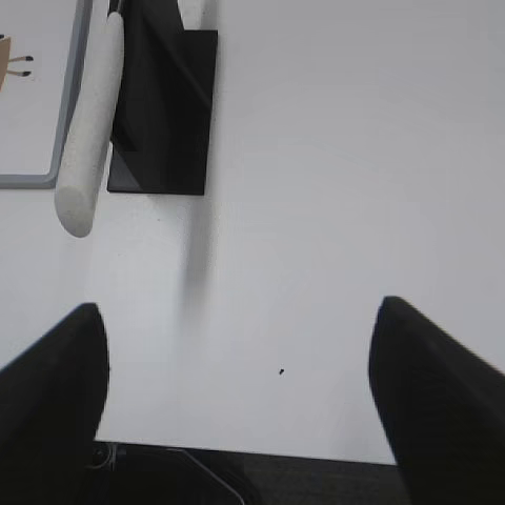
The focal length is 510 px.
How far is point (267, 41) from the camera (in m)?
0.45
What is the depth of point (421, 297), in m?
0.38
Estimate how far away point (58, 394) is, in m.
0.09
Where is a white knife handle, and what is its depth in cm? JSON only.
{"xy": [86, 146], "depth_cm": 26.3}
